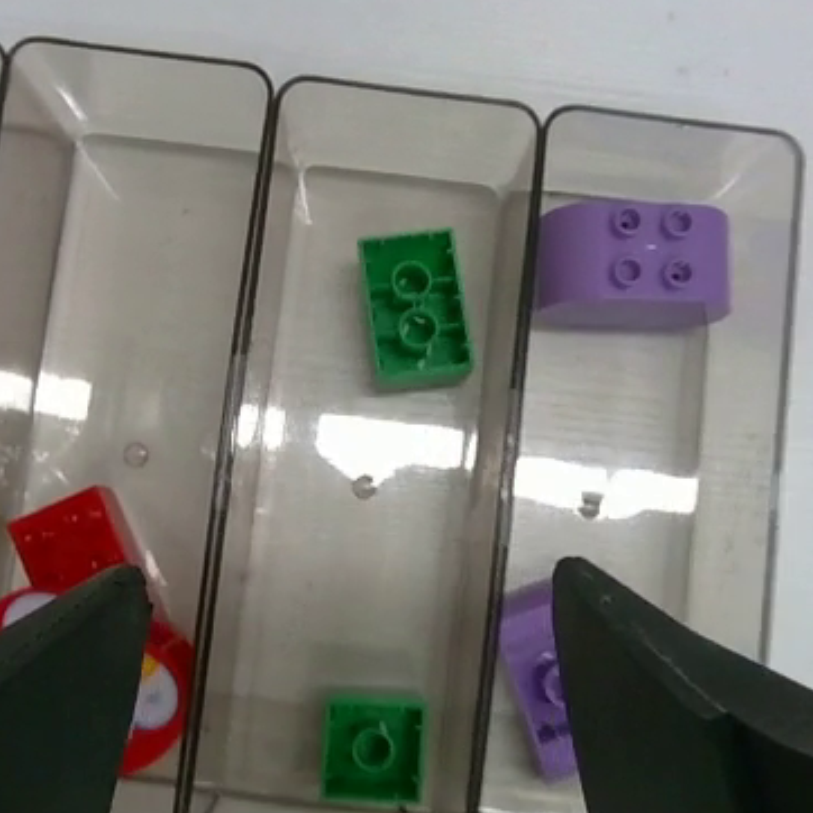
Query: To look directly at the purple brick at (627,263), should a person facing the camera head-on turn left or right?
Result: Left
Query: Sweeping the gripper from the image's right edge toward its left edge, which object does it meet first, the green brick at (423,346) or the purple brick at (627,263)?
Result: The purple brick
